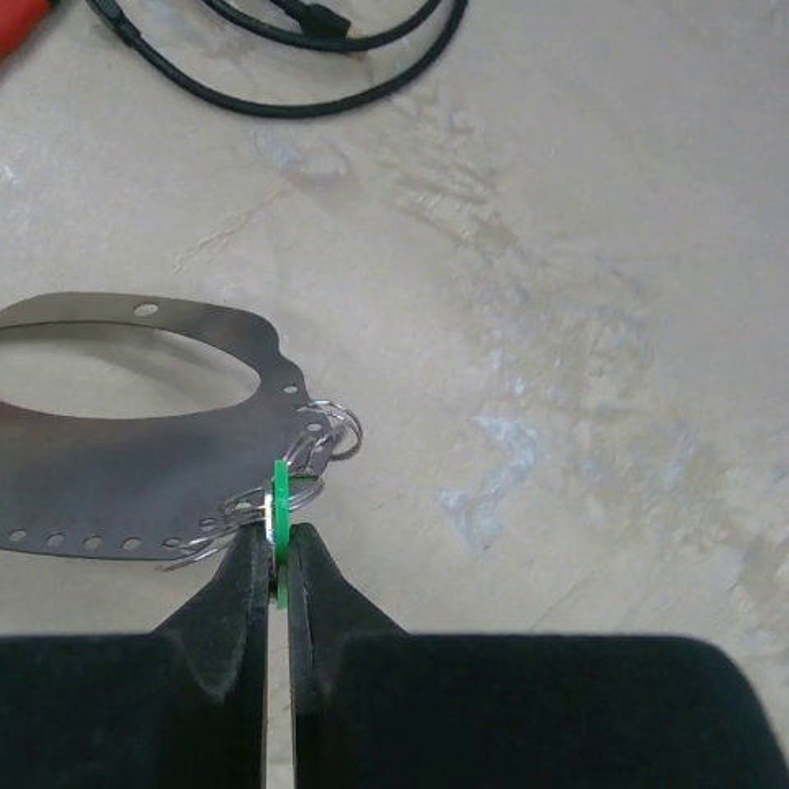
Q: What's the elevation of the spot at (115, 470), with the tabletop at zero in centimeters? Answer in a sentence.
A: Its height is 6.6 centimetres.
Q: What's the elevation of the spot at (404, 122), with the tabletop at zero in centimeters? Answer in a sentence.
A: Its height is 0.0 centimetres.
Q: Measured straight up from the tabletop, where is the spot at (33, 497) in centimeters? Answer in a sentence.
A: Its height is 7.0 centimetres.
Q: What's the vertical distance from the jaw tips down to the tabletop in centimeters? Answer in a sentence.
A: The drop is 12.9 centimetres.
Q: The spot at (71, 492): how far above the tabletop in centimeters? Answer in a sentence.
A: It's 7.0 centimetres up.
